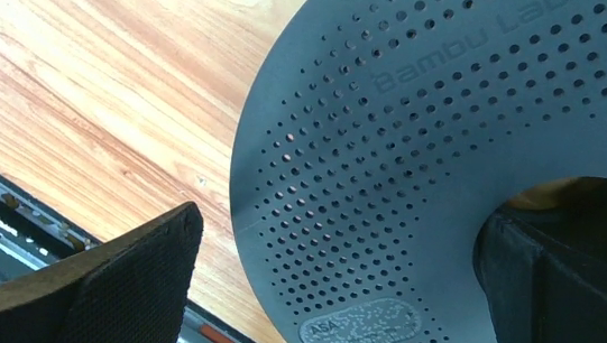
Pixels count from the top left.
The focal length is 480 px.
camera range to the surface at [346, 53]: 5 inches
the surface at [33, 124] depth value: 10 inches
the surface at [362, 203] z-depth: 5 inches
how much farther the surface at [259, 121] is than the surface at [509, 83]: 1 inch
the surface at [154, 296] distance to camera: 5 inches
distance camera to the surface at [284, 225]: 6 inches
